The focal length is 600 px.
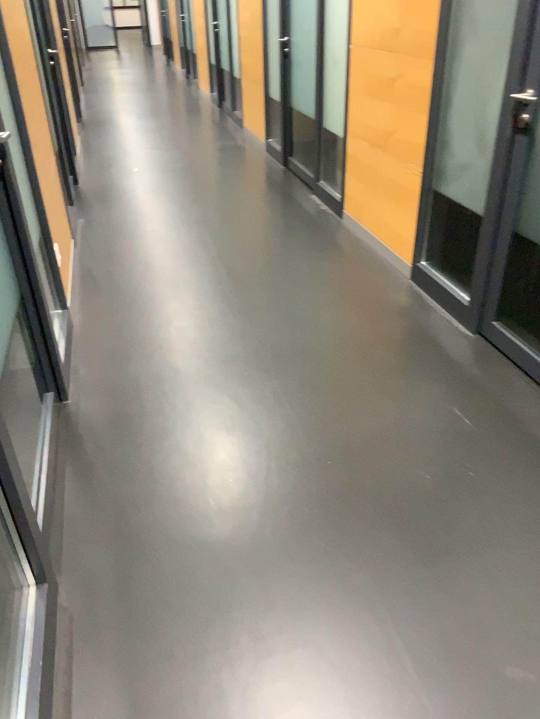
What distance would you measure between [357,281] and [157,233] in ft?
4.92

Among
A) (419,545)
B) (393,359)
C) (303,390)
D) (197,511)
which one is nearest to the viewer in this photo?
(419,545)

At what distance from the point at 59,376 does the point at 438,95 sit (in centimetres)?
217

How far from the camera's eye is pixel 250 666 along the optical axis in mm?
1426

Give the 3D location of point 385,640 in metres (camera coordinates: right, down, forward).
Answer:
(0.29, 0.71, 1.47)

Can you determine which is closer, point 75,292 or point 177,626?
point 177,626

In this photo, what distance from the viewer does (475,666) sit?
1.41m

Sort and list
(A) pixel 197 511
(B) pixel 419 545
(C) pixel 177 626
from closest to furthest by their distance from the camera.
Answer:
(C) pixel 177 626, (B) pixel 419 545, (A) pixel 197 511

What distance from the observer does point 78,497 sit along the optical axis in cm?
192

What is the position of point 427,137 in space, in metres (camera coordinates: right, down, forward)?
(0.79, -1.07, 2.97)

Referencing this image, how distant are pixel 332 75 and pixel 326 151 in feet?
1.70

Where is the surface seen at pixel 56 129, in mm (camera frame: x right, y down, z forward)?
(-1340, -1404, 3768)

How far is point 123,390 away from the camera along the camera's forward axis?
2.44 meters

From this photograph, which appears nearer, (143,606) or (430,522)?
(143,606)

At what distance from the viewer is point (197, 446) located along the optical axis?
6.94 ft

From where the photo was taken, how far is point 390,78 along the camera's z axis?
320cm

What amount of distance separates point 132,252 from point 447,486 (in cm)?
254

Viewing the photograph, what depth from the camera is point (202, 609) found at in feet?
5.12

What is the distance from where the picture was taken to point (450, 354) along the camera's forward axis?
2.60 metres

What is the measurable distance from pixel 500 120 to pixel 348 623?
1.88 meters

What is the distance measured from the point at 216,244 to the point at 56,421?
1.86 m

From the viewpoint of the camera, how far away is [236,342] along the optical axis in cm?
275

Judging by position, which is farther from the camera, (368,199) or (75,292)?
(368,199)
